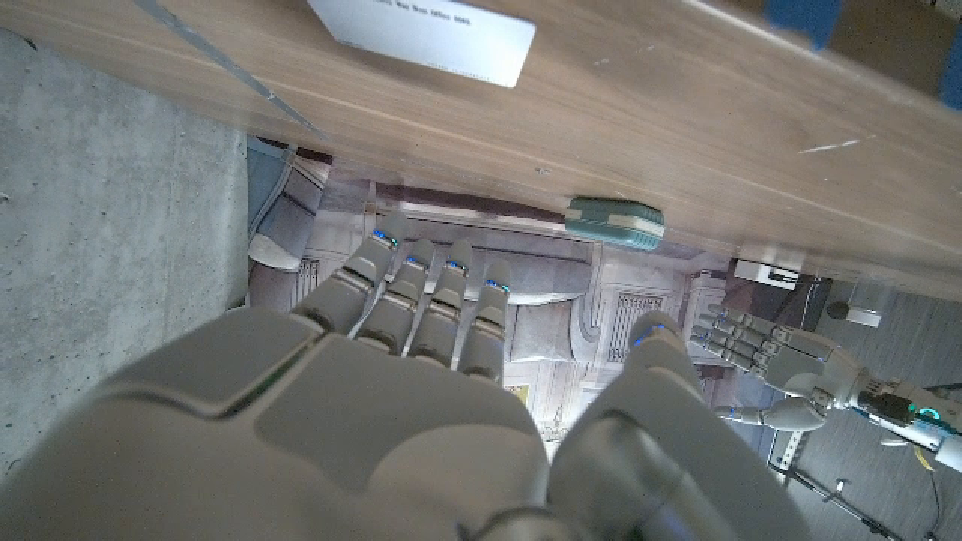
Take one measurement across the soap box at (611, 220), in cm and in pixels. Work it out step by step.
Actual size: about 13.0 cm
Edges: (567, 212), (665, 231)
Size in pixels = sqrt((665 - 567)^2 + (231 - 212)^2) = 100 px
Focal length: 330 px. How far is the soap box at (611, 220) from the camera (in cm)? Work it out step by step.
Distance from the camera = focal length * actual size / size in pixels = 330 * 13.0 / 100 = 42.9 cm
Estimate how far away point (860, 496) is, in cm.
176.4
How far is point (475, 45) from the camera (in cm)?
13.5
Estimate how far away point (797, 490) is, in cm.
197.4
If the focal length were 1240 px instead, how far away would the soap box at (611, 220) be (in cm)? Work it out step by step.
Distance from the camera = focal length * actual size / size in pixels = 1240 * 13.0 / 100 = 161.2 cm
